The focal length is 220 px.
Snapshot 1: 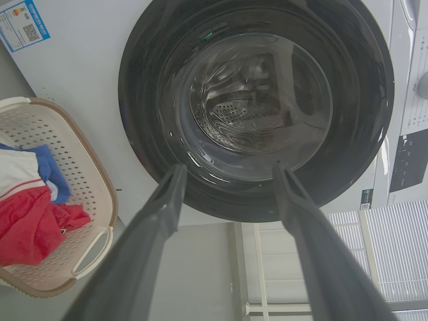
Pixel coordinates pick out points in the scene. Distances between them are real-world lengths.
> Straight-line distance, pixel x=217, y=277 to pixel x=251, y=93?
~138.3 centimetres
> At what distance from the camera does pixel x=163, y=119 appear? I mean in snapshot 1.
~43.9 centimetres
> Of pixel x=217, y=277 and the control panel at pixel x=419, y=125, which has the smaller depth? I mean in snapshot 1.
the control panel at pixel x=419, y=125
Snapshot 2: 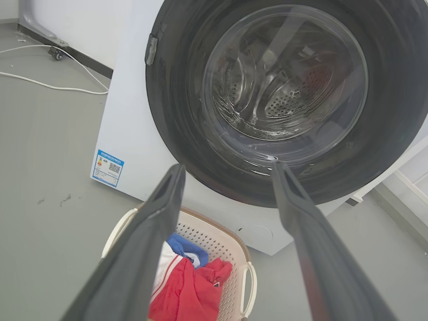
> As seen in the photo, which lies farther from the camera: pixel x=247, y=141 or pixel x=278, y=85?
pixel x=247, y=141
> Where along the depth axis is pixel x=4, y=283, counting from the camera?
~43.6 centimetres
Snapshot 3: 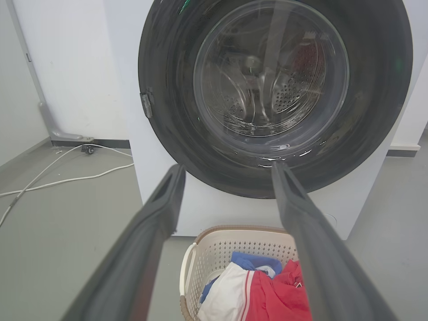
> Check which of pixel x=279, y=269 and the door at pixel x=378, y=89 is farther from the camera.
pixel x=279, y=269
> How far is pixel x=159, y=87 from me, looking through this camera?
~41.5 centimetres
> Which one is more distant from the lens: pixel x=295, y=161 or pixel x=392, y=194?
pixel x=392, y=194
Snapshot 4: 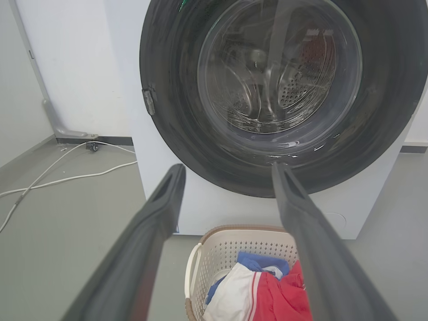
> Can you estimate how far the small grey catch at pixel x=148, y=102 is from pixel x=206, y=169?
~17.4 centimetres
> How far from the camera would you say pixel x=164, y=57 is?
~37.8 centimetres
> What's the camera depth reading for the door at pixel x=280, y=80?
~44.0 centimetres
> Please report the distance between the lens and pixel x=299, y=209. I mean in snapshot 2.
~7.3 centimetres
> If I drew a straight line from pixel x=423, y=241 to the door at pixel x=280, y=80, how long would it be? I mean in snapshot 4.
~71.3 centimetres
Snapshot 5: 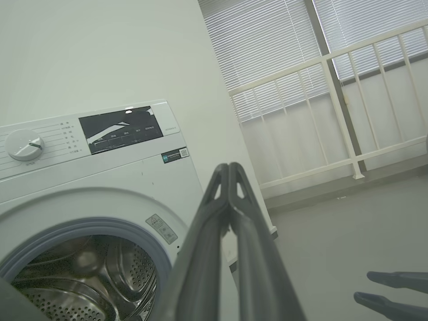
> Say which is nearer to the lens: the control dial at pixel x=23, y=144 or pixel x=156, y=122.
the control dial at pixel x=23, y=144
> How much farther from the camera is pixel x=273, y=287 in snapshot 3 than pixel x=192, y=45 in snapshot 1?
7.7 centimetres
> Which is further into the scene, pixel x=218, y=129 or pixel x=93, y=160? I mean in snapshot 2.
pixel x=93, y=160
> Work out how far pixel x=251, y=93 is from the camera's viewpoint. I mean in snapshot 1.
~45.0 centimetres
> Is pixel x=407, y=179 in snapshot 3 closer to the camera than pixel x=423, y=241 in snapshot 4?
no
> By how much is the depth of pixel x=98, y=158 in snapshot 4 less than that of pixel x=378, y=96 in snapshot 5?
48.0 centimetres
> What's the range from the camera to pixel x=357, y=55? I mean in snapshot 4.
~35.1 centimetres
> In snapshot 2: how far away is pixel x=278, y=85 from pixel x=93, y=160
~49.2 centimetres
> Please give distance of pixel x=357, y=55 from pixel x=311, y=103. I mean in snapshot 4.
~13.2 centimetres
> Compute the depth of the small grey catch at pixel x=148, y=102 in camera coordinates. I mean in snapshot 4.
~41.0 centimetres
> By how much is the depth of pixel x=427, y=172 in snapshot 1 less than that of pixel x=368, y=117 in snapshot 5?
117.5 centimetres
